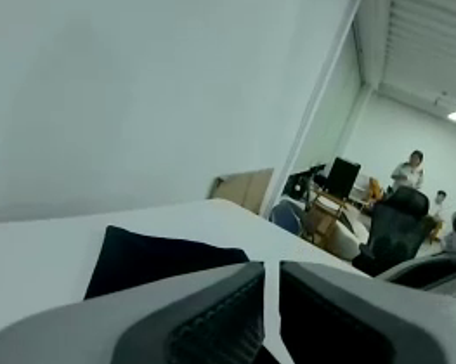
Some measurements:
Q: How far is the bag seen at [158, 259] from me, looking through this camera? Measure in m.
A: Approximately 0.420 m.
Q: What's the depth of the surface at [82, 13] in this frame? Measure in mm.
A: Close to 368 mm.
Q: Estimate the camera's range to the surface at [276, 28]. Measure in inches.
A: Roughly 34.0 in from the viewpoint.
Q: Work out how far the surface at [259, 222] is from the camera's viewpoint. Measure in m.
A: The surface at [259, 222] sits about 0.662 m away.
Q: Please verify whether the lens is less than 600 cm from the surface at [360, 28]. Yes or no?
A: yes
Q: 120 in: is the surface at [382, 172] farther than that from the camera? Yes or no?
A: yes
